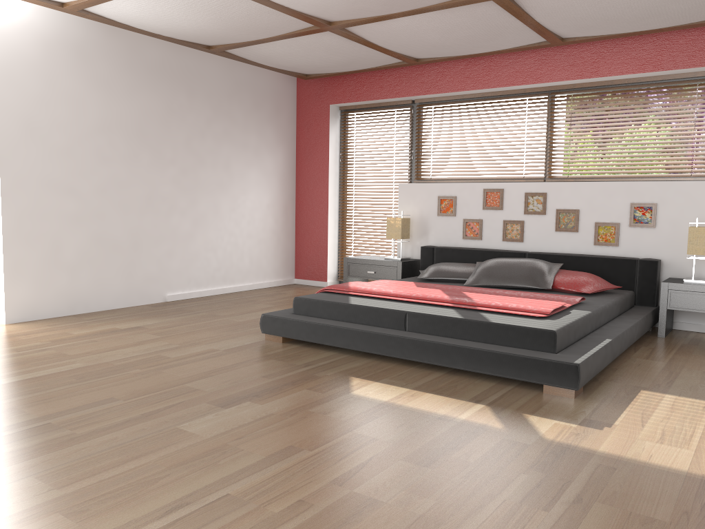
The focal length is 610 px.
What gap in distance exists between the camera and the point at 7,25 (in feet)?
14.9

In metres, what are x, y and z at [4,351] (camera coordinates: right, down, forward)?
(-2.19, 0.55, 3.85)

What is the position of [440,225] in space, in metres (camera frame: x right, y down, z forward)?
(0.88, -0.39, 6.15)

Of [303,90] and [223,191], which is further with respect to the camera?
[303,90]

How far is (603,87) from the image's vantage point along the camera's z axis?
5480mm

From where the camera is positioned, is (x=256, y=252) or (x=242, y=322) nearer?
(x=242, y=322)

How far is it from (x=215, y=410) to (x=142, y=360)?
108cm

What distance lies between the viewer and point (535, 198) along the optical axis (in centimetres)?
558

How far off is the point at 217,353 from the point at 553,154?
3668 millimetres

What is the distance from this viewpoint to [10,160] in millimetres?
4635

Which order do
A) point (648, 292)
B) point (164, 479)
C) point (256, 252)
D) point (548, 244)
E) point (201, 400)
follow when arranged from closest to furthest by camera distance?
point (164, 479) → point (201, 400) → point (648, 292) → point (548, 244) → point (256, 252)

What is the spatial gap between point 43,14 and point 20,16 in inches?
7.3

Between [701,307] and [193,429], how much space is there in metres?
3.78

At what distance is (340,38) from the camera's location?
5.21 meters

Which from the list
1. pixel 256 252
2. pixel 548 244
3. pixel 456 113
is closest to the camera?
pixel 548 244

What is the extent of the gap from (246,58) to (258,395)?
13.2 ft

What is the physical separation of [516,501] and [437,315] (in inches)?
68.3

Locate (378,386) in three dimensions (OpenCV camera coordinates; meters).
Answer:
(0.14, 0.65, 3.24)

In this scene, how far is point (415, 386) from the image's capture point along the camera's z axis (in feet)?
10.7

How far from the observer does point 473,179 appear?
6.25 metres

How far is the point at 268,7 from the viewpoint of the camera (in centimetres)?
440

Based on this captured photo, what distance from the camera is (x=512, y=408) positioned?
293 cm
